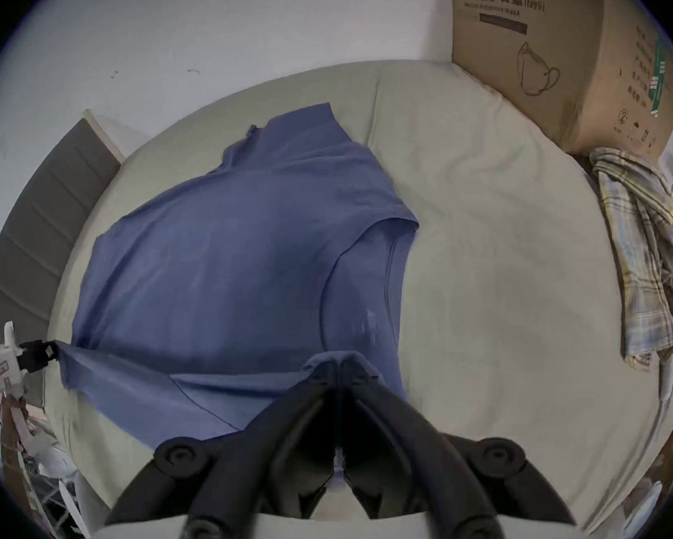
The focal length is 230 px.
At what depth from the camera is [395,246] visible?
200mm

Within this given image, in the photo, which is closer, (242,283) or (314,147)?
(242,283)

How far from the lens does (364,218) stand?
21.5 cm

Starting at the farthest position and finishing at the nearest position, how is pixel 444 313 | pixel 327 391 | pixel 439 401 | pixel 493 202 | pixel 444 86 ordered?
pixel 444 86 > pixel 493 202 > pixel 444 313 > pixel 439 401 > pixel 327 391

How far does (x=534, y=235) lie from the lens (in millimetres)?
179

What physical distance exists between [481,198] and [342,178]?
161 mm

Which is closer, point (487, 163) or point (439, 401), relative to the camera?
point (439, 401)

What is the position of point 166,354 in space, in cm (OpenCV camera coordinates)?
(-18.6, 9.2, 19.1)

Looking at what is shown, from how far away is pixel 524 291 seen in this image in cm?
15.8

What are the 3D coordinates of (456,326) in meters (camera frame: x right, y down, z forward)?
(0.095, 0.045, 0.159)

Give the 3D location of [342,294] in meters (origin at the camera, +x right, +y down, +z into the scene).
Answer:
(0.005, 0.020, 0.185)

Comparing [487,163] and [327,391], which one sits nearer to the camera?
[327,391]

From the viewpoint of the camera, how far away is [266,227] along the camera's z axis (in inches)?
9.42

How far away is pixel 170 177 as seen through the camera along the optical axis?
1.209ft

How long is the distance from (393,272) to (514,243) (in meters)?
0.133

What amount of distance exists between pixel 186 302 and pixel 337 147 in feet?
0.891

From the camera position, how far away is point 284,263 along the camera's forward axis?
21.3cm

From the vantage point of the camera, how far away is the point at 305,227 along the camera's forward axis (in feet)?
0.739

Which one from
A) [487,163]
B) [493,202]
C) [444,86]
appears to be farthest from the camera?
[444,86]

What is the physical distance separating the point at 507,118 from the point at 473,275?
385 mm

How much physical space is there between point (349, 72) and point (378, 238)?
0.595 m

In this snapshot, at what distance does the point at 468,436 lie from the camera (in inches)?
4.68

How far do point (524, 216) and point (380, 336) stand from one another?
0.209 metres
